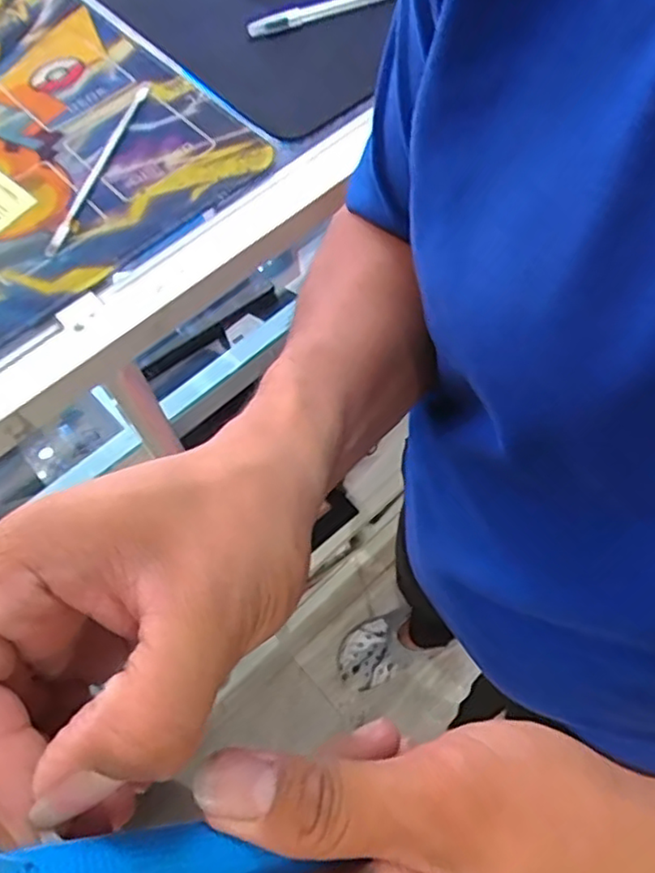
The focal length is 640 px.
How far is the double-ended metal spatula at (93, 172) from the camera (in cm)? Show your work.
Opposite edges: (146, 84), (50, 255)
True size ≈ 12.9 cm
Apparent size = √((146 - 50)² + (255 - 84)²) = 196 px
Distance from the camera = focal length × true size / apparent size = 640 × 12.9 / 196 = 42.1 cm
